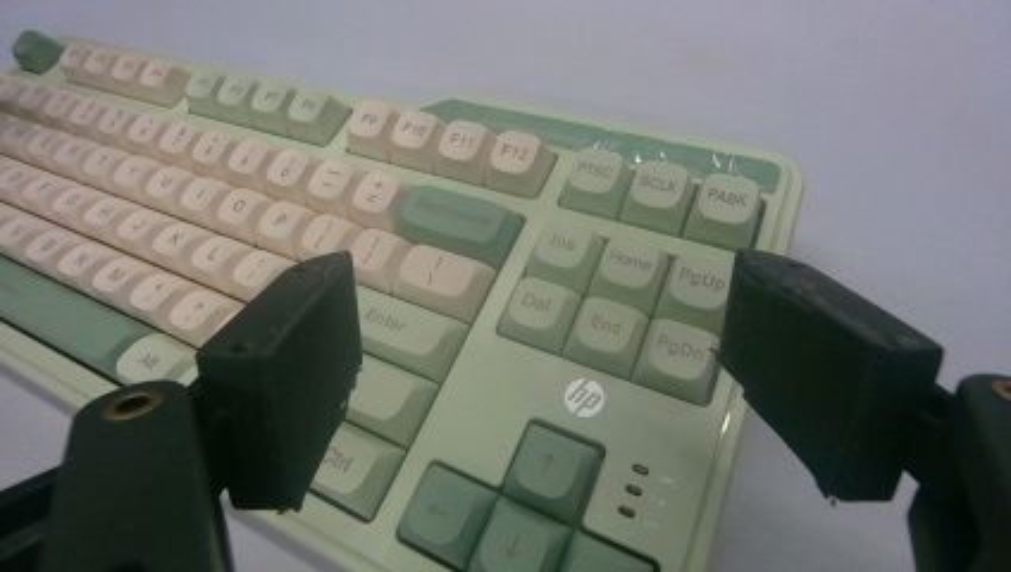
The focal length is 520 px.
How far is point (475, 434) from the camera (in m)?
0.128
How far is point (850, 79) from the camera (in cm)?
21.0
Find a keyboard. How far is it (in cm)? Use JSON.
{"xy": [542, 227], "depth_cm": 15.4}
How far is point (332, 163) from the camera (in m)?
0.174
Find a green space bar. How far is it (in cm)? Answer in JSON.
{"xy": [72, 322], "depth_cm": 16.4}
